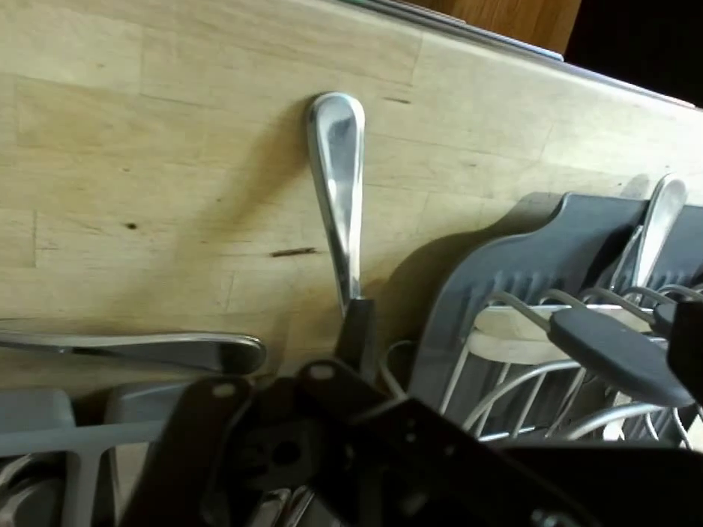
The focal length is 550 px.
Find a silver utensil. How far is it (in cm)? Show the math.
Location: (334, 120)
Endpoints: (335, 92), (335, 274)
Size in pixels = 274 - 92 = 182 px
Actual size: about 7.4 cm
Depth = focal length * actual size / size in pixels = 550 * 7.4 / 182 = 22.4 cm
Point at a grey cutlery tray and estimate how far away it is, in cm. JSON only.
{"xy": [560, 256], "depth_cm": 29.9}
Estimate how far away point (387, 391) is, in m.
0.283
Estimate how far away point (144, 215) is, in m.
0.210
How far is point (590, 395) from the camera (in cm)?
32.9
